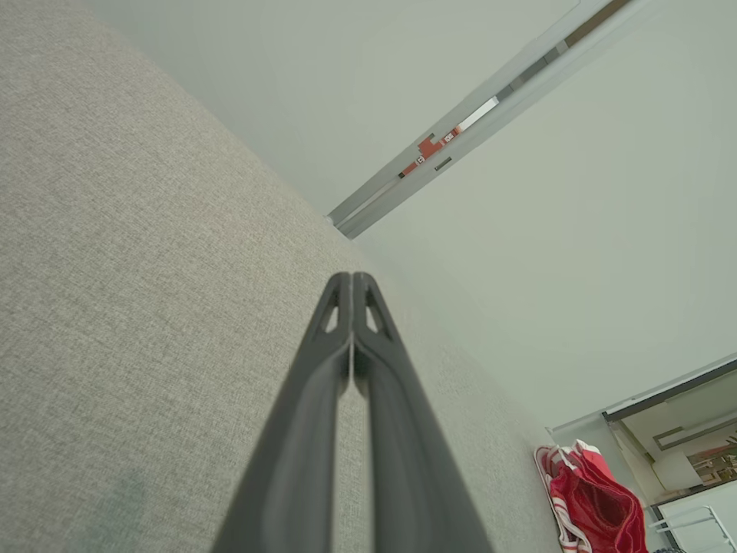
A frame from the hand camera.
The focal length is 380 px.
In terms of distance to the camera, between the point at (279, 110) and the point at (155, 355) the larger belongs to the point at (279, 110).
The point at (545, 315) is farther from the camera than the point at (561, 151) by 24 cm.
Of the point at (216, 410) and the point at (165, 234), the camera is closer to the point at (216, 410).
From the viewpoint of this photo, the point at (219, 310) is 23 cm away.
